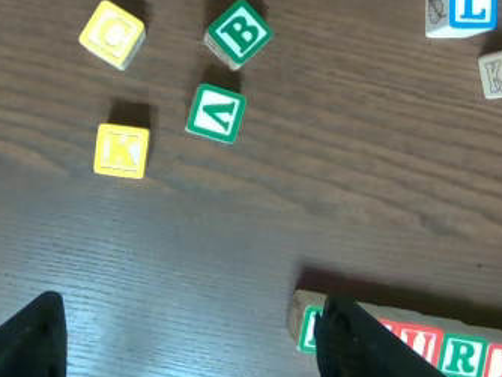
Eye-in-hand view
How far apart are the jaw tips and the yellow-topped cube at (113, 35) (cm)? 22.6
